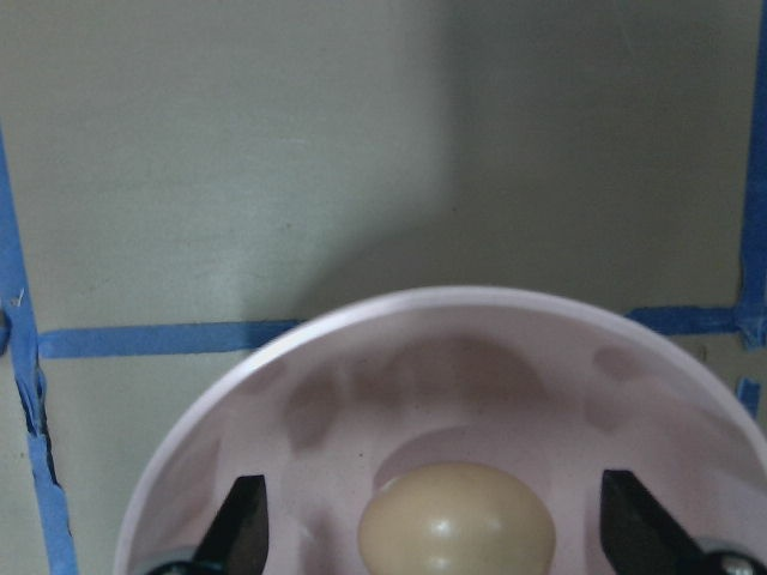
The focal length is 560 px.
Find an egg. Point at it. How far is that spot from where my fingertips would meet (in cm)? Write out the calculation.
Where the fingertips would meet: pixel (429, 488), depth ≈ 16.0 cm
Egg: pixel (446, 518), depth ≈ 15.3 cm
Ahead = object depth - fingertip depth = 15.3 - 16.0 = -0.7 cm
Right of the fingertips ≈ 0.4 cm
Down from the fingertips ≈ 0.6 cm
Straight-line distance = sqrt(ahead^2 + right^2 + down^2) = sqrt((-0.7)^2 + 0.4^2 + 0.6^2) = 1.0 cm
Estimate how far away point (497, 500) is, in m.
0.16
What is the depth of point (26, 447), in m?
0.19
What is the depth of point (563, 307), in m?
0.11
